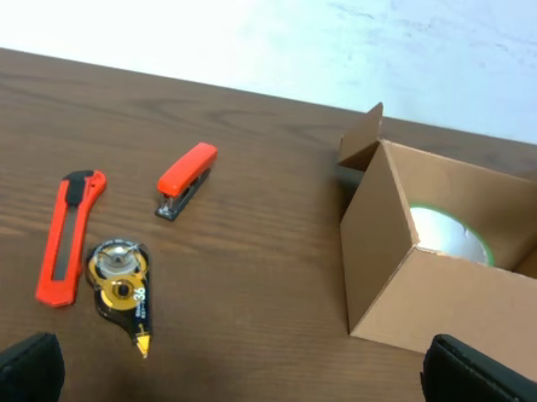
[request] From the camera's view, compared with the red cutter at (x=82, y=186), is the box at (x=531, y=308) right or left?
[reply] Right
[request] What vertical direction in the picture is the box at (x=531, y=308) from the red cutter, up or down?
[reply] Down
